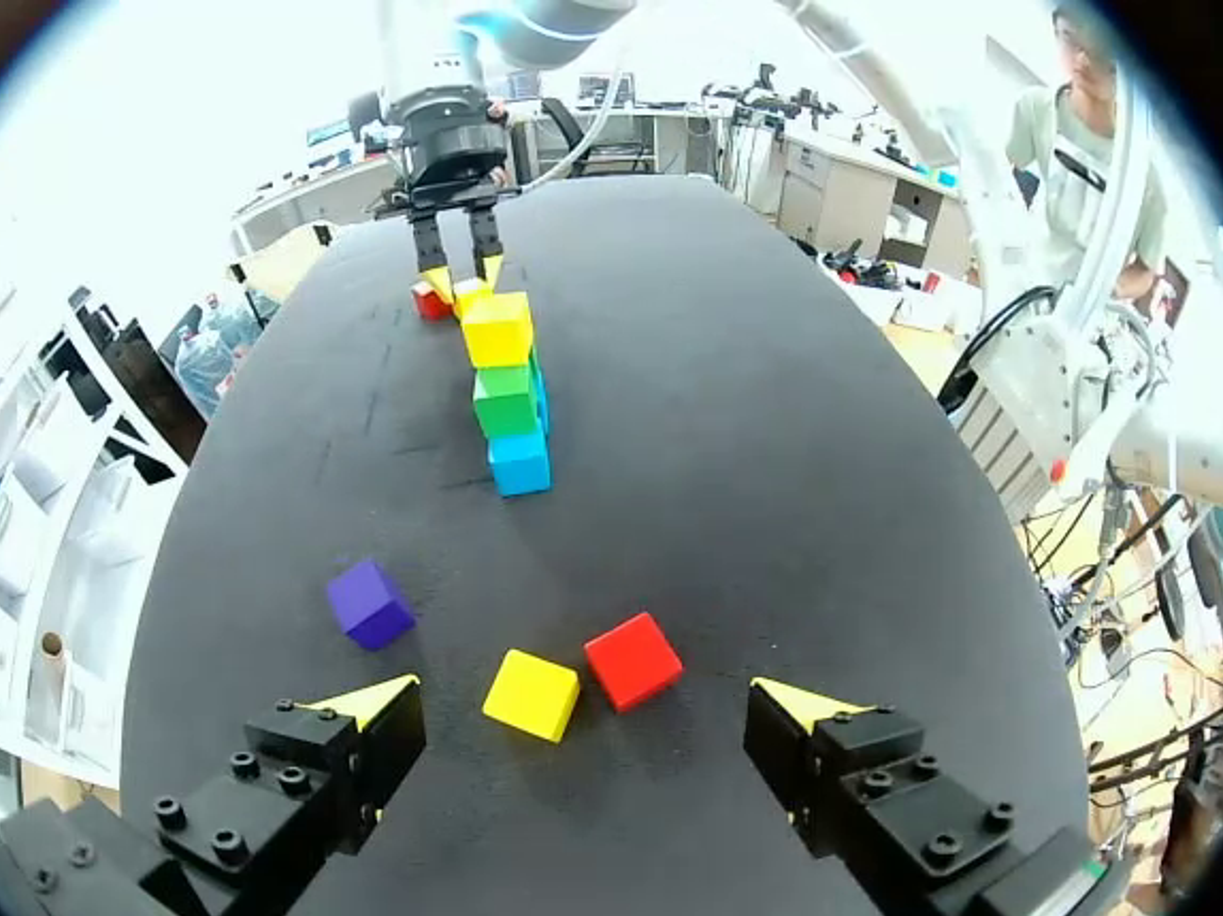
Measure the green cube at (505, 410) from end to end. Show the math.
Physical size ≈ 3.6 cm
Edge pixels: (501, 369), (508, 435)
Size in pixels = sqrt((508 - 501)^2 + (435 - 369)^2) = 66 px
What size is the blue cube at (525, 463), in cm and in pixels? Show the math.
Physical size ≈ 3.0 cm
Edge pixels: (494, 469), (548, 459)
Size in pixels = sqrt((548 - 494)^2 + (469 - 459)^2) = 55 px
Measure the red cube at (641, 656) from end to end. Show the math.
Physical size ≈ 3.2 cm
Edge pixels: (598, 681), (665, 643)
Size in pixels = sqrt((665 - 598)^2 + (681 - 643)^2) = 77 px
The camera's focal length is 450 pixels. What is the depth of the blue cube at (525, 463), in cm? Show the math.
Distance = focal length * physical size / size in pixels = 450 * 3.0 / 55 = 24.5 cm
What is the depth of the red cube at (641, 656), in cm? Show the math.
Distance = focal length * physical size / size in pixels = 450 * 3.2 / 77 = 18.7 cm
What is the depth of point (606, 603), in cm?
22.1
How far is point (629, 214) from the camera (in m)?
0.51
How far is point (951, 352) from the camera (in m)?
1.54
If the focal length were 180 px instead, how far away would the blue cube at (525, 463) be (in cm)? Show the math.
Distance = focal length * physical size / size in pixels = 180 * 3.0 / 55 = 9.8 cm
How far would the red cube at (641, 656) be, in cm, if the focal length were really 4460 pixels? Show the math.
Distance = focal length * physical size / size in pixels = 4460 * 3.2 / 77 = 185.4 cm
